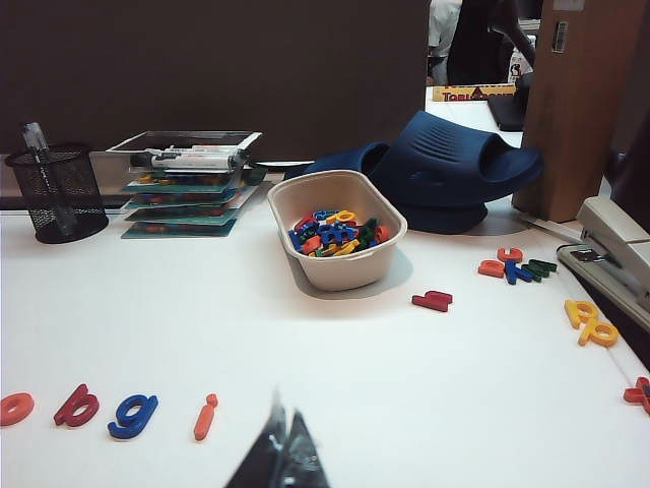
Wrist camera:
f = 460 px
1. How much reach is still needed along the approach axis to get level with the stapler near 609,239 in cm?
27.9
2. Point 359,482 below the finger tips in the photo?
yes
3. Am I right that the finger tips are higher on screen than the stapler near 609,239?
no
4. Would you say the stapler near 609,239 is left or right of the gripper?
right
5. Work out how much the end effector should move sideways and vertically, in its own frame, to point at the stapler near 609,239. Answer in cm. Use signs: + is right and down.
[23.9, 12.1]
